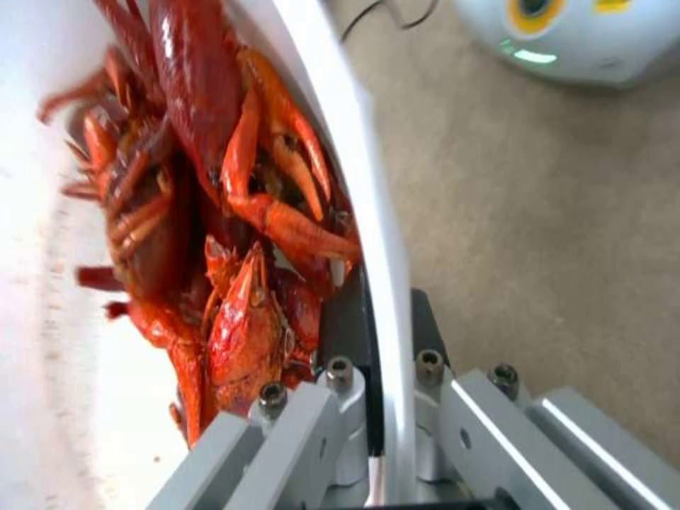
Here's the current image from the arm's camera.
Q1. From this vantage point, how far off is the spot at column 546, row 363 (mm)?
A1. 794 millimeters

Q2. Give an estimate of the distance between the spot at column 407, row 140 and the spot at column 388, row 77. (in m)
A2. 0.154 meters

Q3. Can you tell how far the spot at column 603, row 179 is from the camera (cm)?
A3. 70.1 centimeters

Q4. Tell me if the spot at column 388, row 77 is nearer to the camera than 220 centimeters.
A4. yes

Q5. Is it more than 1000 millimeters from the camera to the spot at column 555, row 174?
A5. no

